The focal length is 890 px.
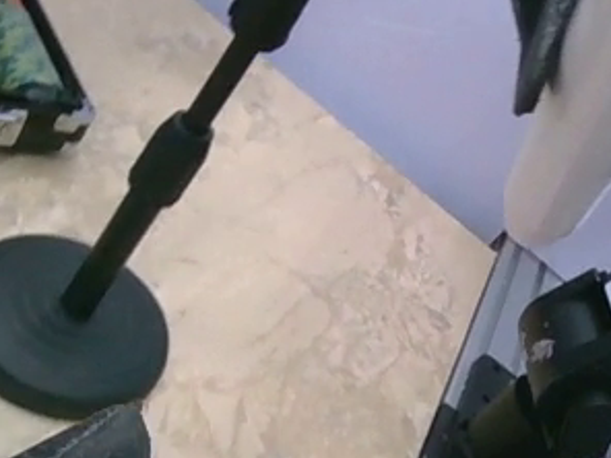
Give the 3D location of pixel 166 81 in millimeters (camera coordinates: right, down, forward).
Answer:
(-100, -109, 696)

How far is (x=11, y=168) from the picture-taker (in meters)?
0.54

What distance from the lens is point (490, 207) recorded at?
0.82 metres

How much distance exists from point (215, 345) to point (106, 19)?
30.1 cm

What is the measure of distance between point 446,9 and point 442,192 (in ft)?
0.55

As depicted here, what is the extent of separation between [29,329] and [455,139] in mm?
460

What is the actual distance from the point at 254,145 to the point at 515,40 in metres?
0.24

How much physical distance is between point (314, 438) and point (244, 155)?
0.815 ft

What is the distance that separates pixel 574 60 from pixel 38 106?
15.18 inches

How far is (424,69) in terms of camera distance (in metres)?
0.79

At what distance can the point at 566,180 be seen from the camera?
24.5cm

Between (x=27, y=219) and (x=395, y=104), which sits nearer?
(x=27, y=219)

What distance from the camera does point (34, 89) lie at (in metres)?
0.53

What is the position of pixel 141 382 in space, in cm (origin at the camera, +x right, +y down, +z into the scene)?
(-8.1, 7.9, 46.7)

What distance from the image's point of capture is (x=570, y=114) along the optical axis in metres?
0.22

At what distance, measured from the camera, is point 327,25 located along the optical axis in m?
0.80

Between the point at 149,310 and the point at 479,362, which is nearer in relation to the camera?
the point at 149,310

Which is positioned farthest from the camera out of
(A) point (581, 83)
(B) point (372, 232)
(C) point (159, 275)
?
(B) point (372, 232)

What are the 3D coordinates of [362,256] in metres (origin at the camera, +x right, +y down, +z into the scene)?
(0.045, 0.022, 0.680)

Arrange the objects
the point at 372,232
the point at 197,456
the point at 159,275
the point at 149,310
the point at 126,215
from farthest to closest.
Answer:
1. the point at 372,232
2. the point at 159,275
3. the point at 149,310
4. the point at 197,456
5. the point at 126,215

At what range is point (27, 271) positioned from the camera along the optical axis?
0.48m

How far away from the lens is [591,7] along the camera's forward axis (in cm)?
19.6

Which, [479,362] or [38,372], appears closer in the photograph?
[38,372]
